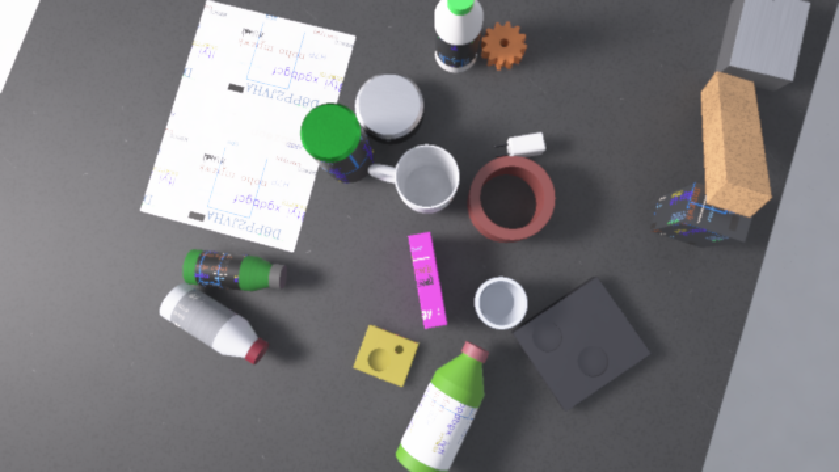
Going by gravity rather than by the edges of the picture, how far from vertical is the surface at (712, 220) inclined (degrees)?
90°.
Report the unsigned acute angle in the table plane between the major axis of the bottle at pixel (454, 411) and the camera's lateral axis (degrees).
63°.
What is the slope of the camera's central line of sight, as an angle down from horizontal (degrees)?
84°.
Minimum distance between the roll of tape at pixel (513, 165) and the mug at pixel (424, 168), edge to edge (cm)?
1.6 centimeters.
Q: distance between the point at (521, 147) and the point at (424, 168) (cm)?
12.4 centimeters.
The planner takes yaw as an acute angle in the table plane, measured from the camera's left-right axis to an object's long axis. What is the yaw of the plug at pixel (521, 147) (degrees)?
10°.
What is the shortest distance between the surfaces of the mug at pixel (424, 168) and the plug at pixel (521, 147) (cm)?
6.1 centimeters.
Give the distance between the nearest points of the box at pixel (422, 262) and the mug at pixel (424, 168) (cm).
2.5 centimeters.
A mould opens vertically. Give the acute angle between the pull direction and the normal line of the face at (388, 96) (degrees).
0°.
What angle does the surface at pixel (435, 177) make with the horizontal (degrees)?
1°.
